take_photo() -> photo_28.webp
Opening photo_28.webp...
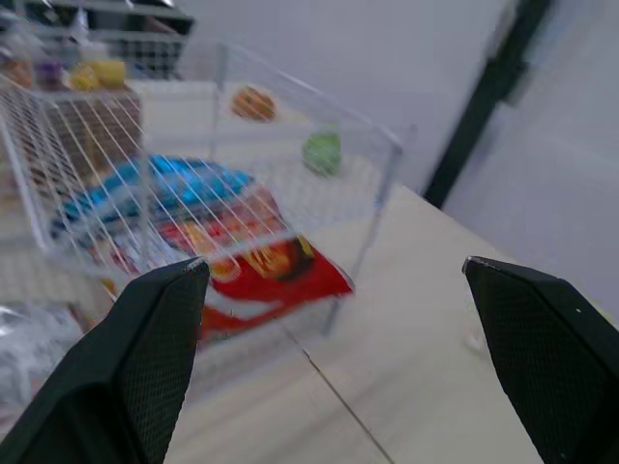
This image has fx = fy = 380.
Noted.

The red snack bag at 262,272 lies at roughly 12.0 inches from the camera.
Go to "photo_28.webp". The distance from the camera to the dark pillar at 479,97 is 27.5 inches.
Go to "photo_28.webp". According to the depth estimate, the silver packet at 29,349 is 9.9 inches from the camera.
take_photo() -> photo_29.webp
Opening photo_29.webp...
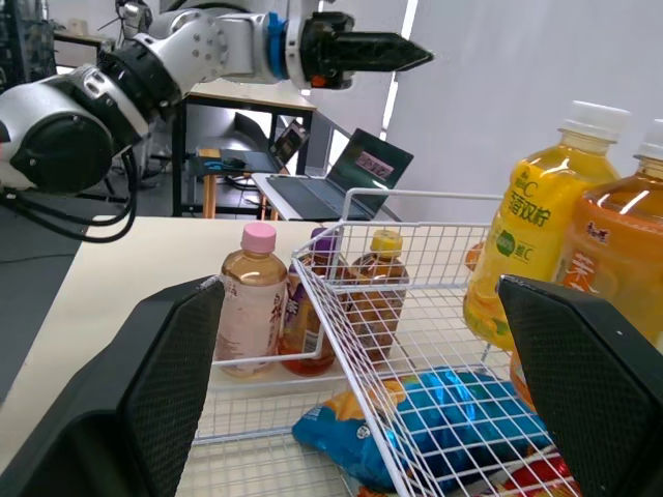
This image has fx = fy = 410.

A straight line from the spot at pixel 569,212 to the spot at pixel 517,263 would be 1.8 inches long.
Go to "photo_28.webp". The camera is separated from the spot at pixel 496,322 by 3.5 inches.
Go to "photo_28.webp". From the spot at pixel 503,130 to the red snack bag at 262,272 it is 23.7 inches.
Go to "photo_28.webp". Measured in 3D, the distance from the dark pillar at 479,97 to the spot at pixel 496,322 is 28.5 inches.
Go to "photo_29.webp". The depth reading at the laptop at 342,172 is 51.1 inches.
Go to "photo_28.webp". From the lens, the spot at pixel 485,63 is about 26.7 inches away.
